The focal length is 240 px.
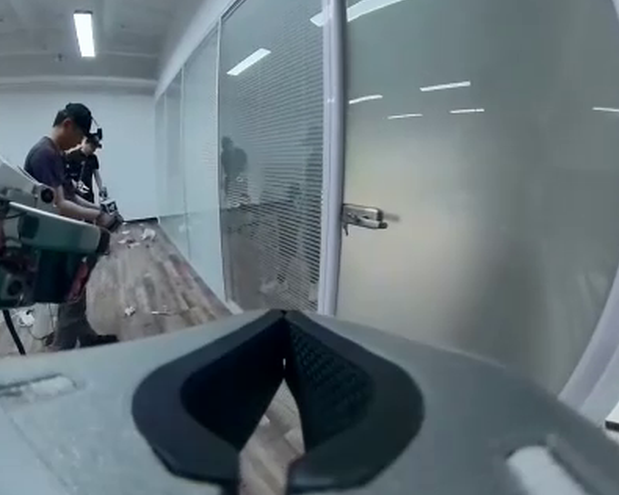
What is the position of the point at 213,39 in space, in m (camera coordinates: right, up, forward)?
(-0.788, 1.690, 1.383)

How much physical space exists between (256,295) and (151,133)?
405.7 centimetres

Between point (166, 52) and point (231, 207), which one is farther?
point (166, 52)

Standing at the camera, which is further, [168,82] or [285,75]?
[168,82]

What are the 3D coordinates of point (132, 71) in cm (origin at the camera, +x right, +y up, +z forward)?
(-313.6, 293.2, 273.0)

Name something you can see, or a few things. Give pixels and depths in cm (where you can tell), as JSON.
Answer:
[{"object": "frosted glass door", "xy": [489, 151]}, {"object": "metal handle", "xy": [365, 215], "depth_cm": 89.6}]

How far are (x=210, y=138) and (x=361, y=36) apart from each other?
1.47 m

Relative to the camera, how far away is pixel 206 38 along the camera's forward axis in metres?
1.47

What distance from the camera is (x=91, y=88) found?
246.8cm

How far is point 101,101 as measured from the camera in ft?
8.78

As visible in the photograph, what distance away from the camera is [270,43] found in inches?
38.04

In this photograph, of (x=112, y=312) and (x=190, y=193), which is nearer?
(x=112, y=312)

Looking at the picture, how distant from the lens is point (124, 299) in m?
1.92

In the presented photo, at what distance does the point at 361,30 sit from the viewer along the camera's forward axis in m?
0.66

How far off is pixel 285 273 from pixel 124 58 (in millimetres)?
4654

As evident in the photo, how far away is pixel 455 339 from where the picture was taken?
76.4cm

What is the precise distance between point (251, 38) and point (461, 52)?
123.7 centimetres

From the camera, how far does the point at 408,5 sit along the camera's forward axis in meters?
0.51
